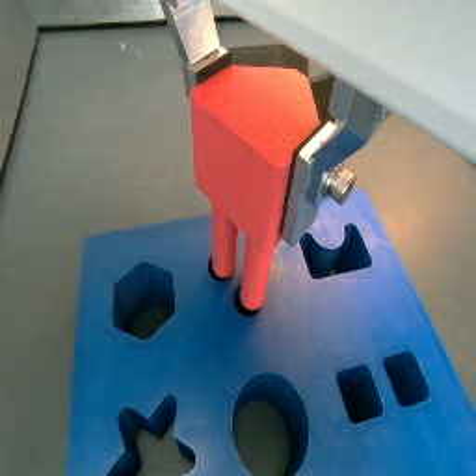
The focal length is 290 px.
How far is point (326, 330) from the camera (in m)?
0.191
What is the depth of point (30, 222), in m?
0.276
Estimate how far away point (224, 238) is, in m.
0.174
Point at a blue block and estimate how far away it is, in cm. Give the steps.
Location: (343, 344)
Edge pixels: (77, 333), (436, 333)
Span in the image = 436 − 77 = 359 px
Actual span ≈ 23.4 cm
Distance = focal length × actual span / span in the image = 290 × 23.4 / 359 = 18.9 cm
